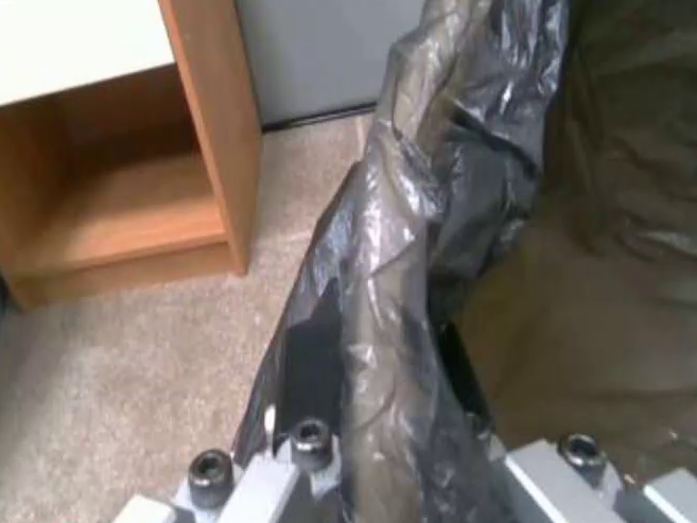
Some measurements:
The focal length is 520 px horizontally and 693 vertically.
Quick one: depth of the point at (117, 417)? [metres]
0.667 m from the camera.

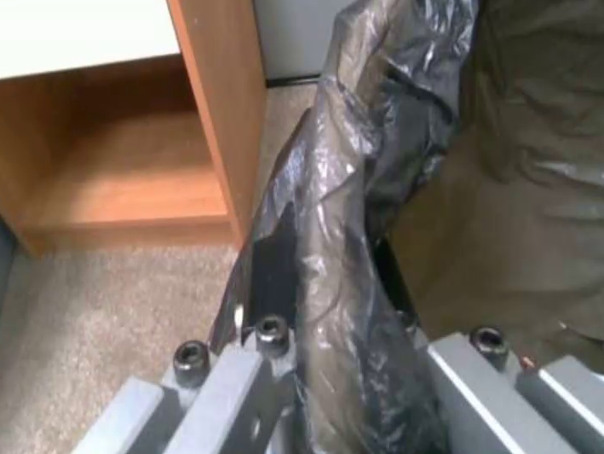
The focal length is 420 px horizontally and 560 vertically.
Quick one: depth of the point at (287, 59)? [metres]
0.814 m from the camera.

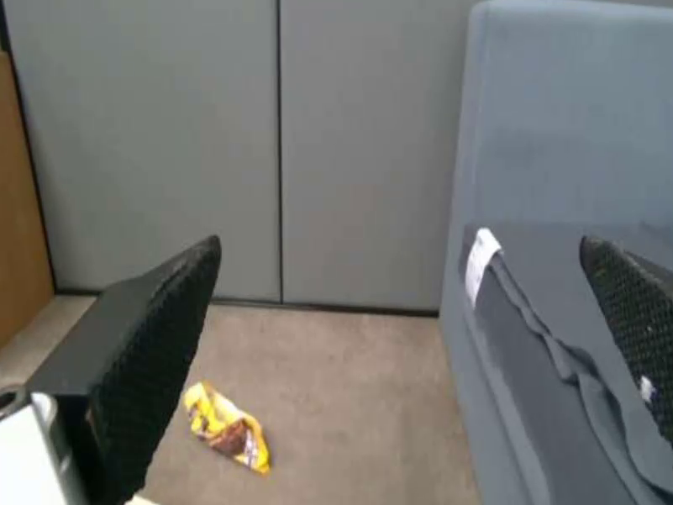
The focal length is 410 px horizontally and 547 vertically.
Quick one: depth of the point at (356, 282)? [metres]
1.058 m from the camera.

